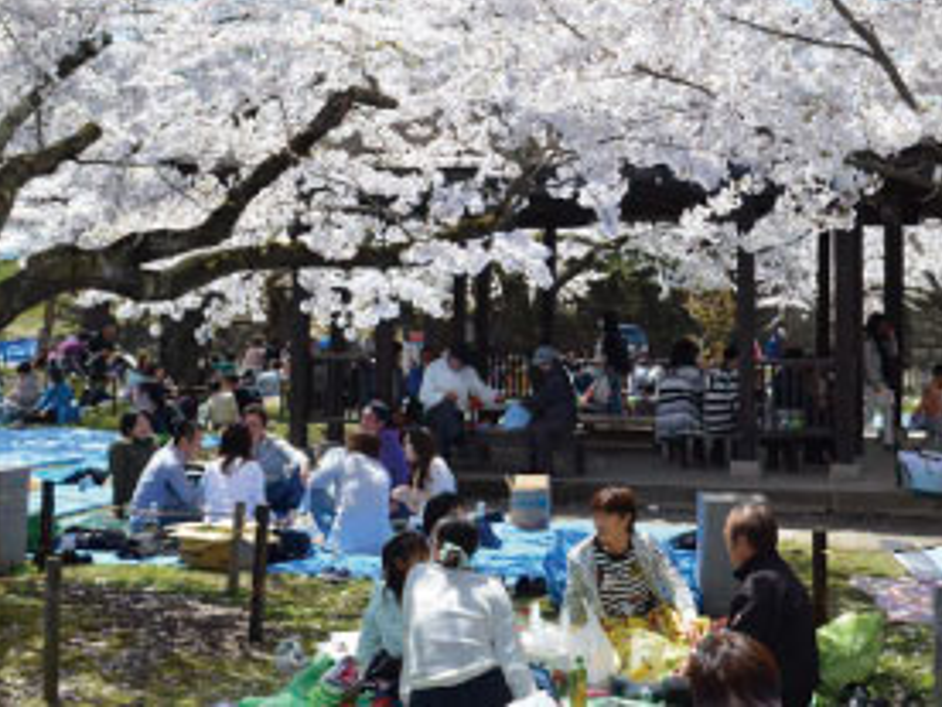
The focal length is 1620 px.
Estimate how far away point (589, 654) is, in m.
7.898
